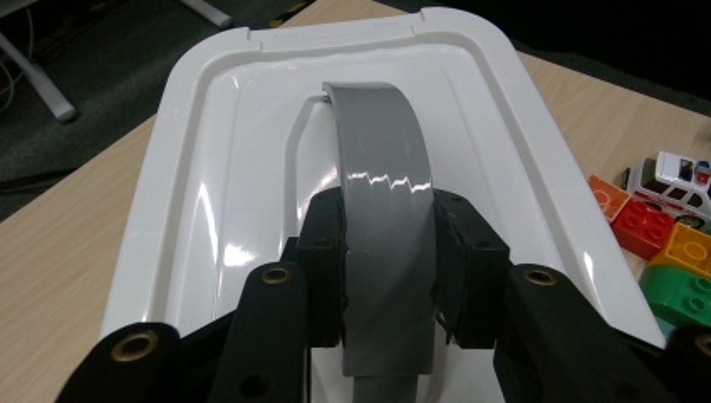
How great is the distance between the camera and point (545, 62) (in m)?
0.40

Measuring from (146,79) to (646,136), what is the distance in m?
1.68

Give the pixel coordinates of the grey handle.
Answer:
(383, 209)

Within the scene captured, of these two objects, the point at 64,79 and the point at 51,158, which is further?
the point at 64,79

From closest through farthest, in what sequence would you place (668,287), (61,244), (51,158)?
(668,287) → (61,244) → (51,158)

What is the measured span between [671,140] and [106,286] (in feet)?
1.66

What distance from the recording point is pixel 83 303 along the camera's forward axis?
290 mm

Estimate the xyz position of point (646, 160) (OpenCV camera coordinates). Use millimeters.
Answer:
(229, -33, 284)

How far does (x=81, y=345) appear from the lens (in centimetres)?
27.1

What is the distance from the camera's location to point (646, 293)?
0.25m

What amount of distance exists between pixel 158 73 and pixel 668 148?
1.70 metres

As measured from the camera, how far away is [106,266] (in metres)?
0.31

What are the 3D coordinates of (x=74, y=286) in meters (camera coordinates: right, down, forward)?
(-0.233, 0.070, 0.299)

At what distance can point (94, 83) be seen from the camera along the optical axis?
4.960ft

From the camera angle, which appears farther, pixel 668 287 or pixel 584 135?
pixel 584 135

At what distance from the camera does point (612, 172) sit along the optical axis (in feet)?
1.03

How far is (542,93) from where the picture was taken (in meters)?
0.37

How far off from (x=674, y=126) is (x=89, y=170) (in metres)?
0.57
